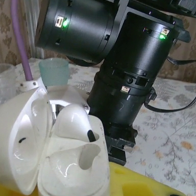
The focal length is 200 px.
Input: From this vantage point, how far off is the charging case near 73,182 in mm?
Output: About 52 millimeters
Input: Pixel 157,156 or the lid near 12,141: which one is nearer the camera?
Output: The lid near 12,141
Input: How far back from the lens is pixel 84,154 in mm?
Output: About 64 millimeters
Input: What distance separates the lid near 12,141 from the charging case near 73,182 in mm?
Output: About 19 millimeters
Input: Is pixel 160,29 located more distant from the camera compared to pixel 2,195?
Output: Yes
